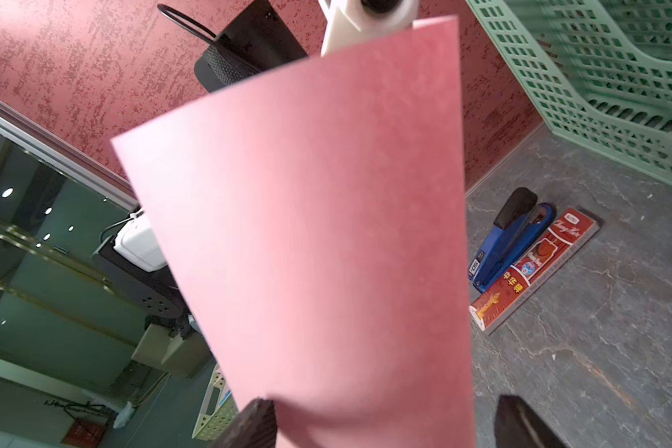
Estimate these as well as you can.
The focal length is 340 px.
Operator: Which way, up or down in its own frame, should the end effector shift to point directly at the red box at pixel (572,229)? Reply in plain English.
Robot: In the end effector's frame, pointing straight at the red box at pixel (572,229) requires the gripper to move down.
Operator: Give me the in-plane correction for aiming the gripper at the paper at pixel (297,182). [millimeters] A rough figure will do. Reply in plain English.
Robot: 17 millimeters to the left and 65 millimeters up, roughly.
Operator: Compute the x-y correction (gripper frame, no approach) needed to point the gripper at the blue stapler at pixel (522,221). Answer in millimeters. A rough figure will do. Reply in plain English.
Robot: To line the gripper up with the blue stapler at pixel (522,221) in its own frame, it should move 198 millimeters to the right and 123 millimeters down.
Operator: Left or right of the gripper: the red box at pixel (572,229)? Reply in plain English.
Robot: Right, that's it.
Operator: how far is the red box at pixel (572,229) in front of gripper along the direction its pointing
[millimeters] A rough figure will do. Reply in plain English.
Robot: 329 millimeters along the approach axis.
